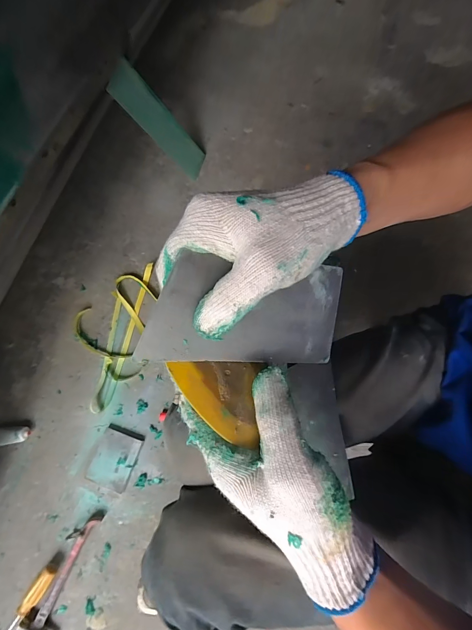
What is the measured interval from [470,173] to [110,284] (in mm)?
807

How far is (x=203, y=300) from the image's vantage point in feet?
0.63

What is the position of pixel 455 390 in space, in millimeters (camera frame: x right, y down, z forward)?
(240, 83, 338)

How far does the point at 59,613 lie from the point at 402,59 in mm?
1766

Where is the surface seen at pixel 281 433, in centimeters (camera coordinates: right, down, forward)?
(2.6, 6.8, 17.8)

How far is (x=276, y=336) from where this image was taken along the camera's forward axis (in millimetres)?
221

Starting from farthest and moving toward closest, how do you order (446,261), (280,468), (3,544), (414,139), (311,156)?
1. (311,156)
2. (446,261)
3. (3,544)
4. (414,139)
5. (280,468)

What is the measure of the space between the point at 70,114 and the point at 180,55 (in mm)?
721

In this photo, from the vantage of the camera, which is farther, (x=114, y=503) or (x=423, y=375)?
(x=114, y=503)

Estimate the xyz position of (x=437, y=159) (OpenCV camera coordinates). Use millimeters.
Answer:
(146, -112, 223)

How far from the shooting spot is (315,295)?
228mm

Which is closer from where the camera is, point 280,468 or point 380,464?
point 280,468

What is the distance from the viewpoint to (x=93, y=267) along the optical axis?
0.86 metres

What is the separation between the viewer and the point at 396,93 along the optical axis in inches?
37.06

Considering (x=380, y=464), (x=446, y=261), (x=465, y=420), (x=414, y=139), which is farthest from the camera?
(x=446, y=261)

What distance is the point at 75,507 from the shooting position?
2.291 ft

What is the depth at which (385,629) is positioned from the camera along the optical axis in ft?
0.58

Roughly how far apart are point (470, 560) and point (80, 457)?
0.73m

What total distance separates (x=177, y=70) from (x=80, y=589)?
155.2cm

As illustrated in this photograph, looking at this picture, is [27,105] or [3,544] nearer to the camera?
[27,105]

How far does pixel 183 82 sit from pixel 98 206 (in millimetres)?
667

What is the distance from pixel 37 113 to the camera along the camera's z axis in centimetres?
54.3

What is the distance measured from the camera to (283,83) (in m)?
1.02
